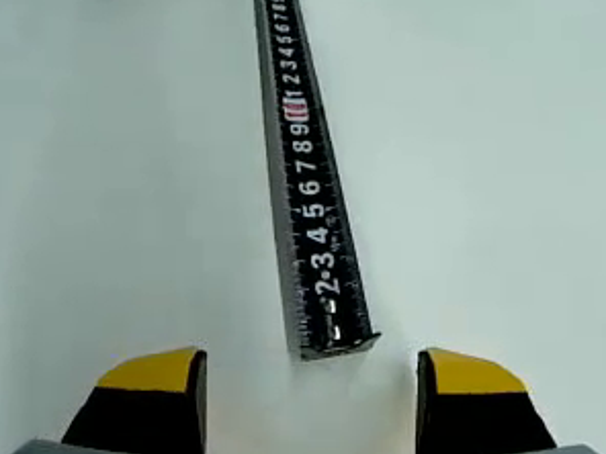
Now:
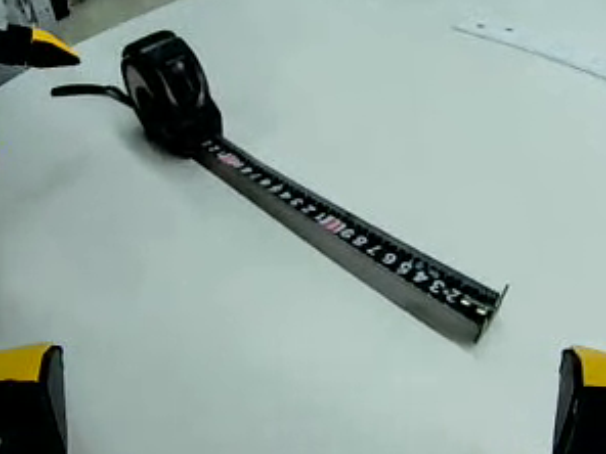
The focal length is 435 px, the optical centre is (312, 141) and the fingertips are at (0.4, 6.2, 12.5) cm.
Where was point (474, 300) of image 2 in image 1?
[339, 314]
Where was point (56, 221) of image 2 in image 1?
out of view
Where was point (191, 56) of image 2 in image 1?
out of view
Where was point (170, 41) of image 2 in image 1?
out of view
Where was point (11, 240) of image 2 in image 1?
out of view
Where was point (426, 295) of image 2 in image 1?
[296, 263]
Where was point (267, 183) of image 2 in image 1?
[283, 29]
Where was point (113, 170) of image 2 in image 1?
out of view
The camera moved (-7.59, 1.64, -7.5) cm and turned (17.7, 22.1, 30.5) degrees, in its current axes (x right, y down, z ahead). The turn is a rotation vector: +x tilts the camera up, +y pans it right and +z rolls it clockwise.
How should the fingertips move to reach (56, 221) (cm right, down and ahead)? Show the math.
In image 1: out of view, so can't triangulate
Depth ≈ 27.0 cm
Right of the camera ≈ -18.4 cm
Down from the camera ≈ 5.8 cm
Offset = (right, down, depth) - fingertips = (-18.4, 5.8, 27.0) - (0.4, 6.2, 12.5) = (-18.8, -0.4, 14.5) cm
Is that point where the fingertips would close? no
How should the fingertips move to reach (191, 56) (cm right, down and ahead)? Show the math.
In image 1: out of view, so can't triangulate
Depth ≈ 30.1 cm
Right of the camera ≈ -8.7 cm
Down from the camera ≈ -6.2 cm
Offset = (right, down, depth) - fingertips = (-8.7, -6.2, 30.1) - (0.4, 6.2, 12.5) = (-9.1, -12.4, 17.6) cm
Is that point where the fingertips would close? no
